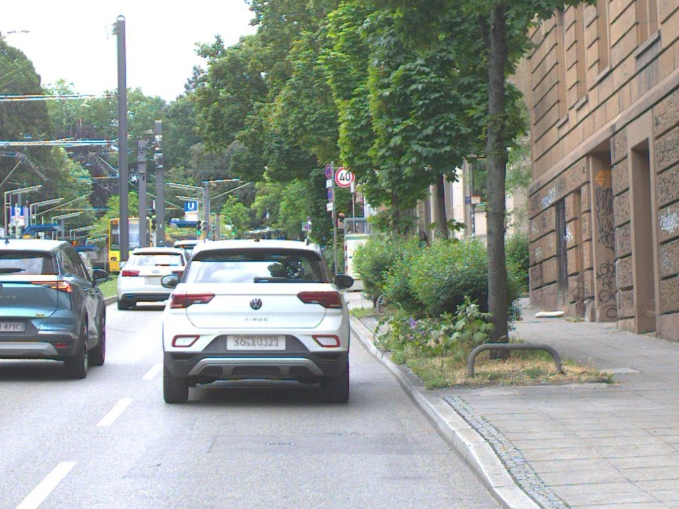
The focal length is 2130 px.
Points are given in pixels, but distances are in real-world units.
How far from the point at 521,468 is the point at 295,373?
18.3 ft

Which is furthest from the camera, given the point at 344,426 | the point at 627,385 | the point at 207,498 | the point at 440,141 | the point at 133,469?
the point at 440,141

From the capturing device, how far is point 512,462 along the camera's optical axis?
14.0 m

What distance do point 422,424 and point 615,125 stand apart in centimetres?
1601

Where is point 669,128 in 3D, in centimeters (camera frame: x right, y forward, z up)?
(428, 2767, 161)

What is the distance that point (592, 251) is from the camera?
116 ft

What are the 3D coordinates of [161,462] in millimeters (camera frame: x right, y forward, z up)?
(-1244, 14843, -1440)

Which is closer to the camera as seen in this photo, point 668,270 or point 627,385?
point 627,385

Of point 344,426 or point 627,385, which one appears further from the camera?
point 627,385

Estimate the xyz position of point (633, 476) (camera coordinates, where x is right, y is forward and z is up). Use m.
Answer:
(1.82, 13.19, -1.36)

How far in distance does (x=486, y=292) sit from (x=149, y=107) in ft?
170

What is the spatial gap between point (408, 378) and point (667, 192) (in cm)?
687

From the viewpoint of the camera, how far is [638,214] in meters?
30.4

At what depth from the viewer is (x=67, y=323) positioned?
74.2 ft

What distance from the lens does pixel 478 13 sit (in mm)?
22945

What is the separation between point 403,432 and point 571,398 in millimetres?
1997

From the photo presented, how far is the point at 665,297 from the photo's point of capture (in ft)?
95.1

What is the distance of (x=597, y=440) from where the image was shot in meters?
14.9

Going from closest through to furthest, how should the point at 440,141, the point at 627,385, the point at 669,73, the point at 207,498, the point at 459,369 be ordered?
the point at 207,498, the point at 627,385, the point at 459,369, the point at 440,141, the point at 669,73

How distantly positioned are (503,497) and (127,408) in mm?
7365

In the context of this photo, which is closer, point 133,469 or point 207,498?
point 207,498

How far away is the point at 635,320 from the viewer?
109 ft

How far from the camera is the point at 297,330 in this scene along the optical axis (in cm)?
1904
